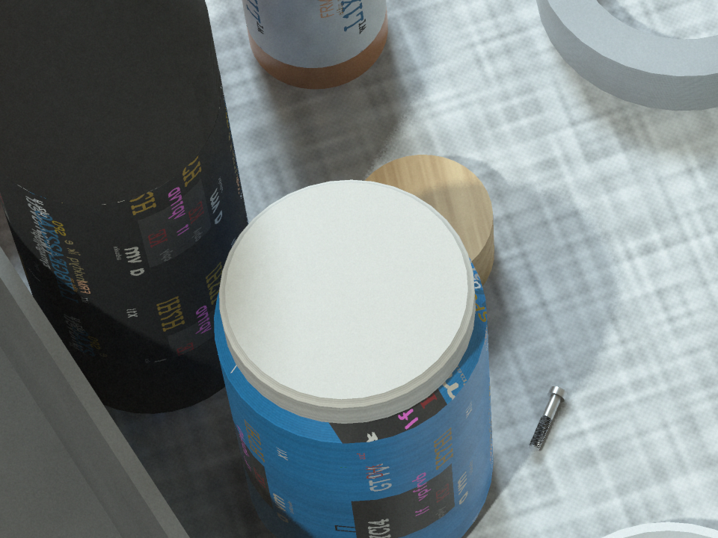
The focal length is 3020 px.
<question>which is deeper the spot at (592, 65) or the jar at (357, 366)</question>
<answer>spot at (592, 65)</answer>
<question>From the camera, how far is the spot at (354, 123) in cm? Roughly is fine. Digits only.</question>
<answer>108</answer>
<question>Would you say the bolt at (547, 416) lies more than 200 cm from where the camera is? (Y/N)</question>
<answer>N.</answer>
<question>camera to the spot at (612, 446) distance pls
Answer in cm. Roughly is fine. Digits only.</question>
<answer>102</answer>
